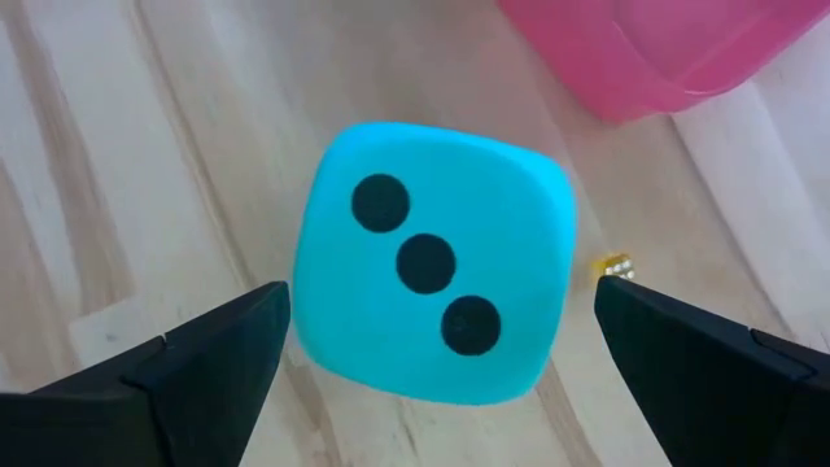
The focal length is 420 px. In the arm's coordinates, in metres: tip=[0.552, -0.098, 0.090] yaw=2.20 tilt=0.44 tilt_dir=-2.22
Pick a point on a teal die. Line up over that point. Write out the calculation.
Teal die: pixel (438, 231)
Going straight down, the gripper lands at: (453, 298)
Error right in the picture: about -0.004 m
Error up in the picture: about 0.019 m
Picture right, in the arm's axes = (cos(yaw), sin(yaw)) = (cos(2.20), sin(2.20)) = (-0.589, 0.808)
Picture up, in the arm's axes = (-sin(yaw), cos(yaw)) = (-0.808, -0.589)
Move = error right * picture right + error up * picture up = -0.004 * (-0.589, 0.808) + 0.019 * (-0.808, -0.589) = (-0.013, -0.014) m
Target = tip + move = (0.552, -0.098) + (-0.013, -0.014) = (0.539, -0.112) m
Length of the move = sqrt((-0.013)^2 + (-0.014)^2) = 0.019 m
Lined up before the move (within 0.02 m)? 0.019 < 0.02, so yes
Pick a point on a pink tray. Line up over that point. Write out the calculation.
Pink tray: pixel (672, 59)
Going straight down, the gripper lands at: (453, 298)
Error right in the picture: about 0.097 m
Error up in the picture: about 0.101 m
Picture right, in the arm's axes = (cos(yaw), sin(yaw)) = (cos(2.20), sin(2.20)) = (-0.589, 0.808)
Picture up, in the arm's axes = (-sin(yaw), cos(yaw)) = (-0.808, -0.589)
Move = error right * picture right + error up * picture up = 0.097 * (-0.589, 0.808) + 0.101 * (-0.808, -0.589) = (-0.139, 0.019) m
Target = tip + move = (0.552, -0.098) + (-0.139, 0.019) = (0.413, -0.079) m
Length of the move = sqrt((-0.139)^2 + 0.019^2) = 0.140 m
Lined up before the move (within 0.02 m)? 0.140 >= 0.02, so no
